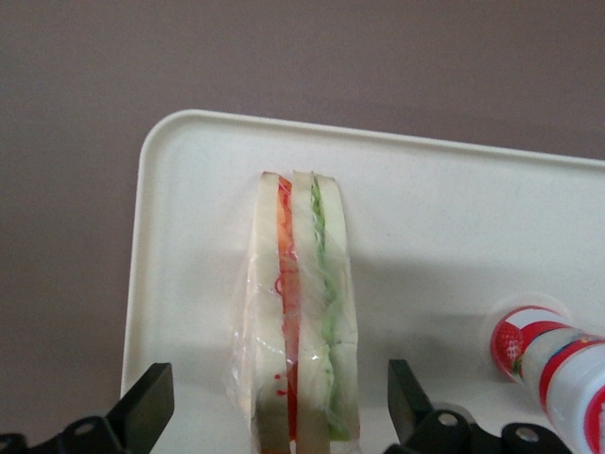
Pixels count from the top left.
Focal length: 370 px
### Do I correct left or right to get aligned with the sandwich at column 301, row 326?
right

